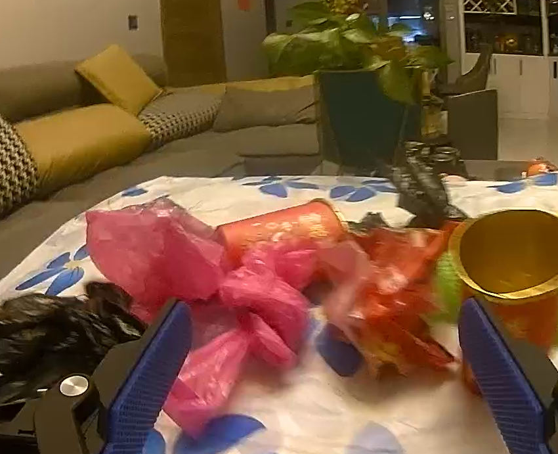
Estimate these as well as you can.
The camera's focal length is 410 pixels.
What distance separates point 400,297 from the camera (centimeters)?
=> About 20 cm.
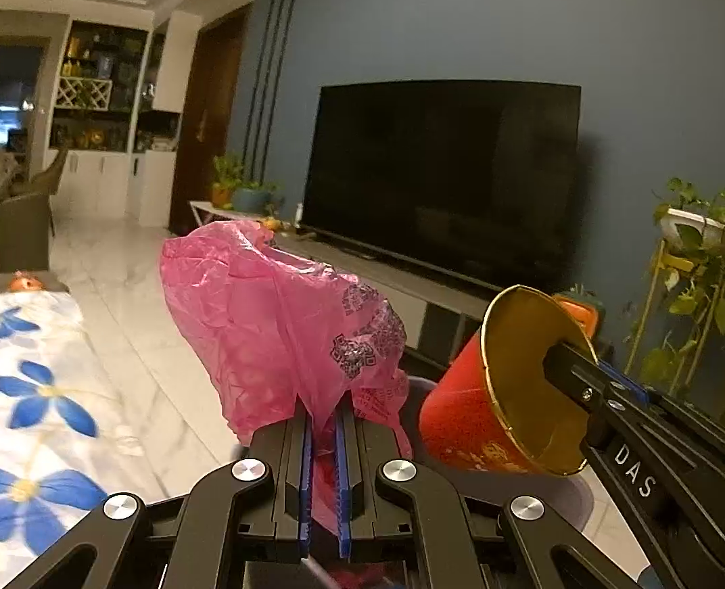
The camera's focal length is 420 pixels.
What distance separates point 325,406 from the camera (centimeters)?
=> About 11 cm.
